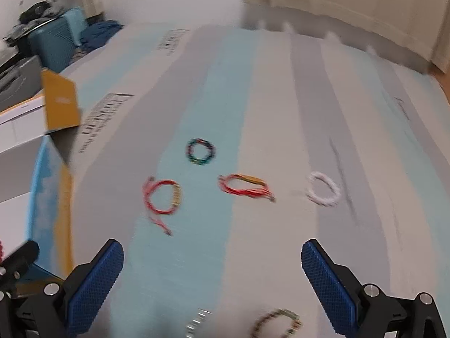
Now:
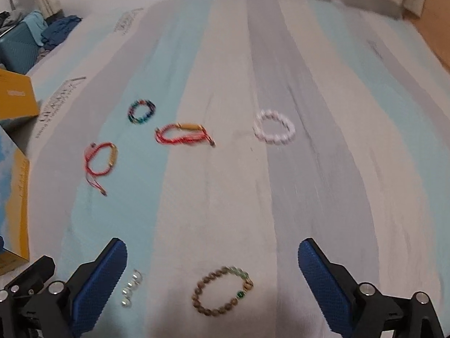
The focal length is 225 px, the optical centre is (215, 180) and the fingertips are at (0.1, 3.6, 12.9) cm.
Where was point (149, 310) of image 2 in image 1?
out of view
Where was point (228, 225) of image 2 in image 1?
[284, 275]
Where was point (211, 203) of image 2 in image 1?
[271, 255]
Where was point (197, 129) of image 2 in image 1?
[259, 183]
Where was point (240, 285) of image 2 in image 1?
[290, 324]
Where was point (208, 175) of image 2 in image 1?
[269, 229]
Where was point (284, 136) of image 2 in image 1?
[331, 199]
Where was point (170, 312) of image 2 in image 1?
out of view
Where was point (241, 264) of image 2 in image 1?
[293, 307]
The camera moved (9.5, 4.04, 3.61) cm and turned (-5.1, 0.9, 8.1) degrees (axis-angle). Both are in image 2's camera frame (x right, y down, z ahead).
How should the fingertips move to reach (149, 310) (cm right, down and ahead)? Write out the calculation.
Match in image 1: out of view, so can't triangulate
Depth ≈ 21.8 cm
Right of the camera ≈ -7.5 cm
Down from the camera ≈ 14.8 cm
Offset = (right, down, depth) - fingertips = (-7.5, 14.8, 21.8) - (0.1, 3.6, 12.9) = (-7.6, 11.2, 8.9) cm
Between the fingers? no
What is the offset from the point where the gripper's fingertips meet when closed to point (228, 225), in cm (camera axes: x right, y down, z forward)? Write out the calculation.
Match in image 1: (284, 275)
Lens distortion: too large to triangulate
Depth ≈ 26.7 cm
Right of the camera = (x - centre x) · depth / focal length = (228 - 215) · 26.7 / 225 = 1.5 cm
Down from the camera = (y - centre y) · depth / focal length = (225 - 180) · 26.7 / 225 = 5.3 cm
Offset = (right, down, depth) - fingertips = (1.5, 5.3, 26.7) - (0.1, 3.6, 12.9) = (1.4, 1.7, 13.8) cm
Between the fingers? no
